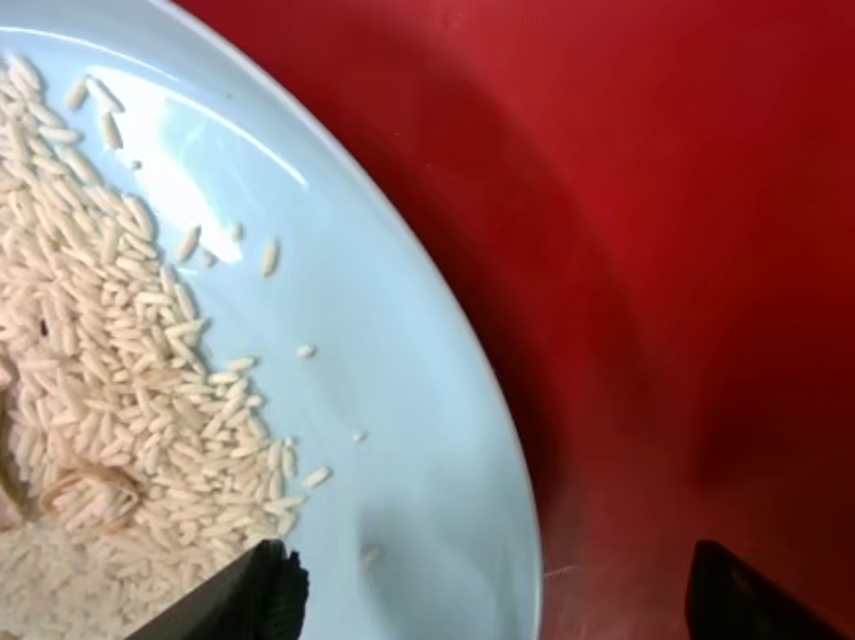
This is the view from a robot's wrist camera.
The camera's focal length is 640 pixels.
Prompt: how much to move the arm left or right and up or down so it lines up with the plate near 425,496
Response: left: 11 mm; up: 0 mm

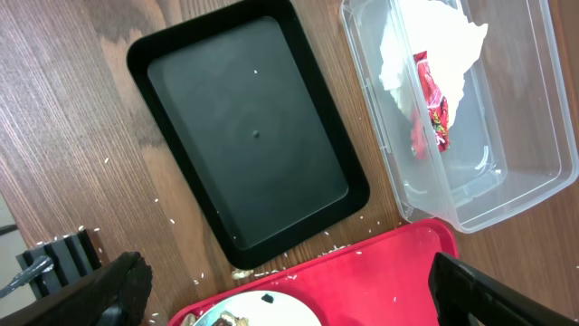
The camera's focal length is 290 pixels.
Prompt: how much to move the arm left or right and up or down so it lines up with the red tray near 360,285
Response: right: 97 mm; down: 254 mm

